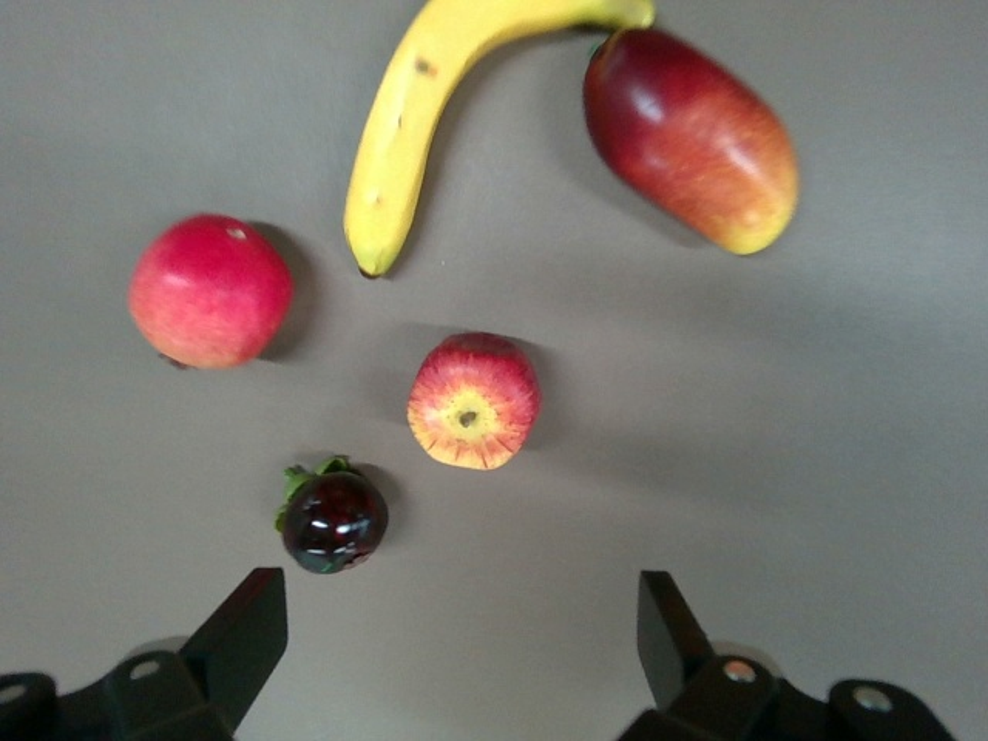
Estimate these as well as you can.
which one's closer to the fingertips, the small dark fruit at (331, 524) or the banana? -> The small dark fruit
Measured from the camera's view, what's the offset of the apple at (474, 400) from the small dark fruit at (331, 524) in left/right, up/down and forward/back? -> Right 82 millimeters, up 70 millimeters and back 40 millimeters
